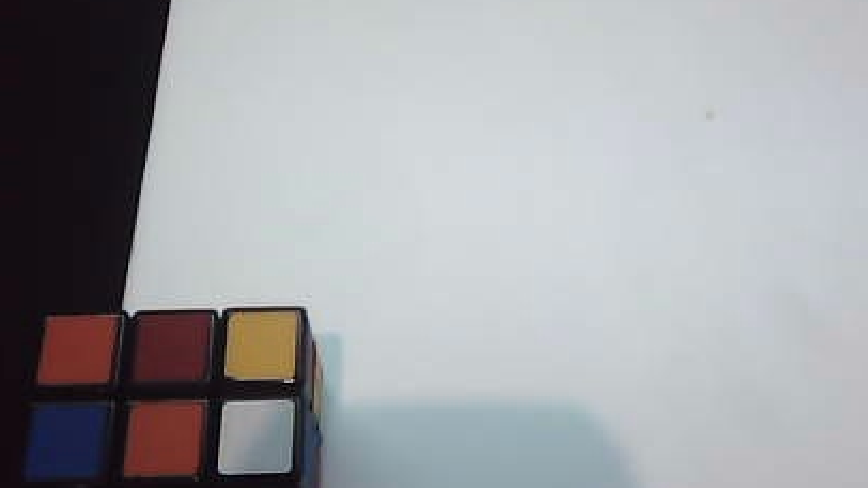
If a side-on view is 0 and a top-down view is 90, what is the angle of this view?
~66°.
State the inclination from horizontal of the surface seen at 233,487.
~1°.
